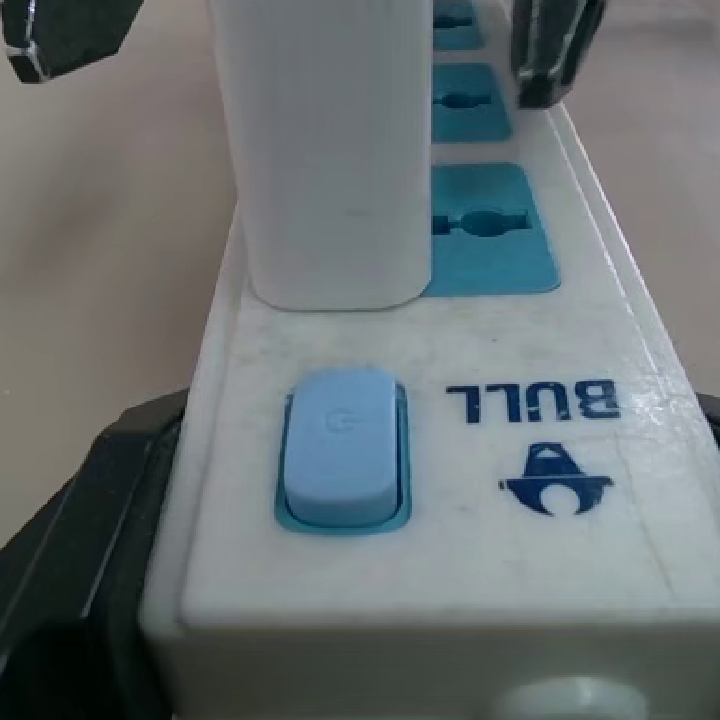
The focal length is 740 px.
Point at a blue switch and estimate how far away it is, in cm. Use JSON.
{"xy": [342, 485], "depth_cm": 6.6}
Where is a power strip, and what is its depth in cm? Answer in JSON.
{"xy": [549, 607], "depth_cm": 6.1}
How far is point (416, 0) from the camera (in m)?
0.069
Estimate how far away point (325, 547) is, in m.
0.065
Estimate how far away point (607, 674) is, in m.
0.064
